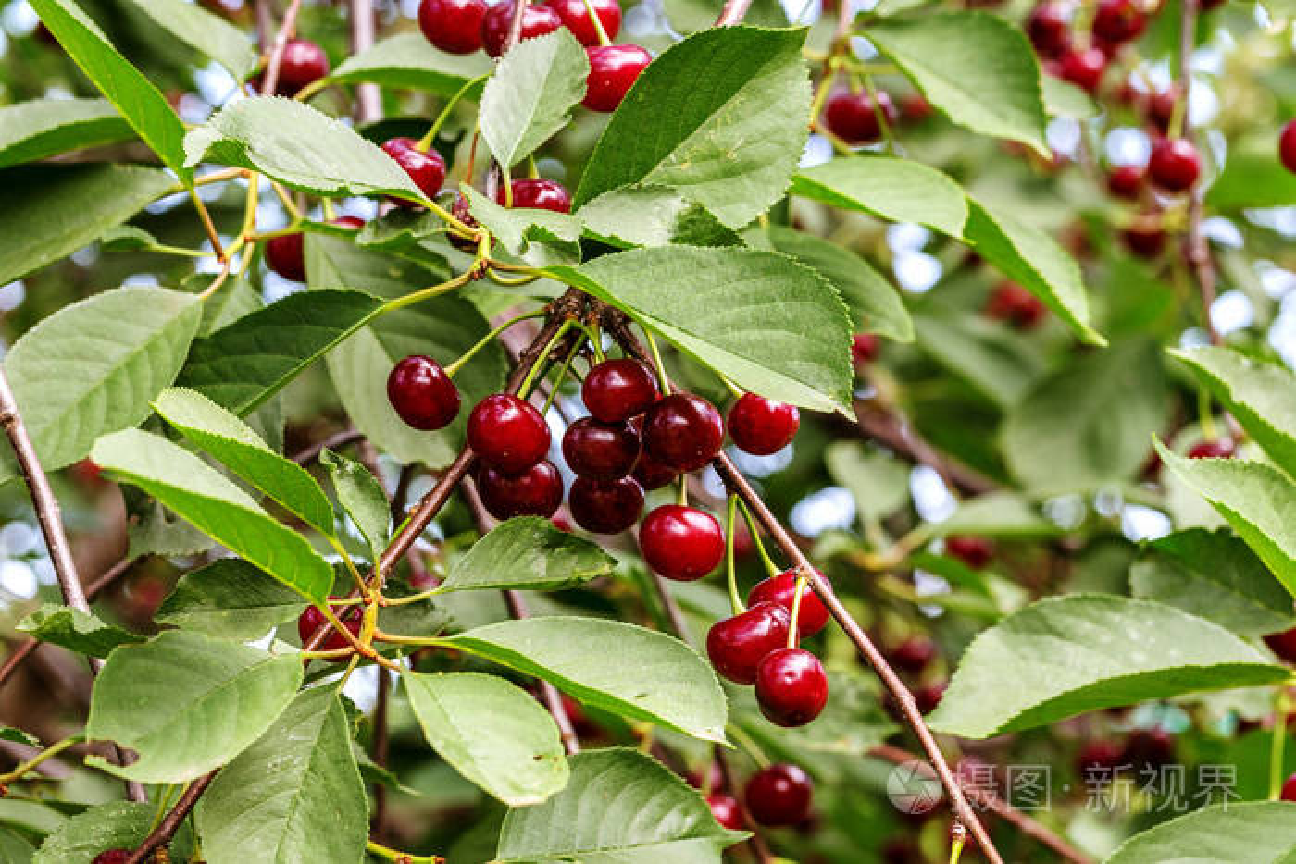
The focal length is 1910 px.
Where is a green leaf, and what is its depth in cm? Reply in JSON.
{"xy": [1091, 665], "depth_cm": 47.1}
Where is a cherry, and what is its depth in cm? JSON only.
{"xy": [747, 641], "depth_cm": 41.7}
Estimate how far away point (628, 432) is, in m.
0.417
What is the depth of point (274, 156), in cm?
37.7
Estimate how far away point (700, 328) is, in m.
0.376
